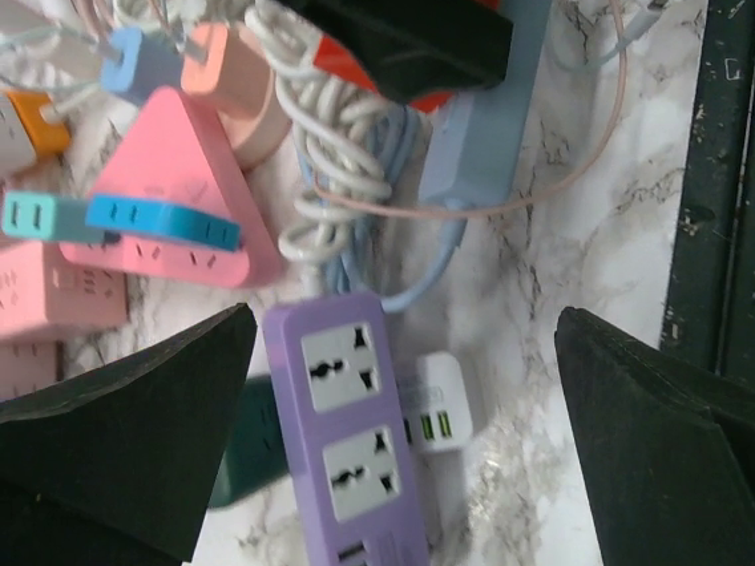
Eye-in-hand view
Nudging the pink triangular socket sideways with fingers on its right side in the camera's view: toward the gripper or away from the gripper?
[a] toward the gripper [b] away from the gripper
[b]
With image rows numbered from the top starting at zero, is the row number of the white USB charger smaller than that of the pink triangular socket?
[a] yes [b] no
[b]
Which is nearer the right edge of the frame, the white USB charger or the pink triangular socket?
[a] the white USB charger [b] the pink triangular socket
[a]
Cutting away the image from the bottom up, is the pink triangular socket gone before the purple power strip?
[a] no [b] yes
[a]
